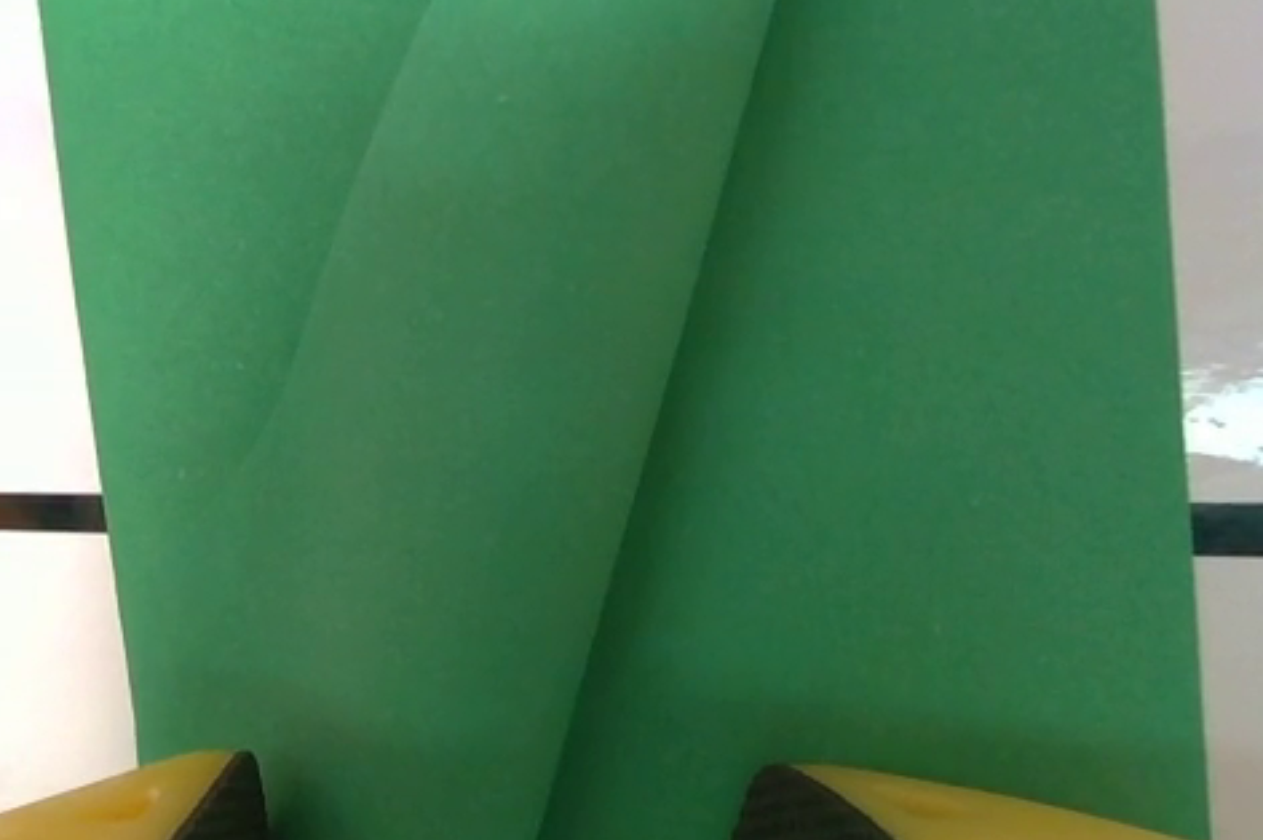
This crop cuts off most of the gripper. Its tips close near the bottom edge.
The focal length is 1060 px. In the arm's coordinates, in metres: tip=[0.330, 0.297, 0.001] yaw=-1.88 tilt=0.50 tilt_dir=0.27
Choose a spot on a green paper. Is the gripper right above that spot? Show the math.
Green paper: at (400, 175)
Going straight down, the gripper lands at: (525, 802)
Offset right in the picture ≈ -0.007 m
Offset up in the picture ≈ 0.054 m
Picture right, in the arm's axes = (cos(yaw), sin(yaw)) = (cos(-1.88), sin(-1.88)) = (-0.304, -0.953)
Picture up, in the arm's axes = (-sin(yaw), cos(yaw)) = (0.953, -0.304)
Move = offset right × picture right + offset up × picture up = -0.007 × (-0.304, -0.953) + 0.054 × (0.953, -0.304) = (0.054, -0.010) m
Target = tip + move = (0.330, 0.297) + (0.054, -0.010) = (0.384, 0.287) m
Length of the move = √(0.054² + (-0.010)²) = 0.055 m
Lined up (within 0.02 m)? 0.055 ≥ 0.02, so no
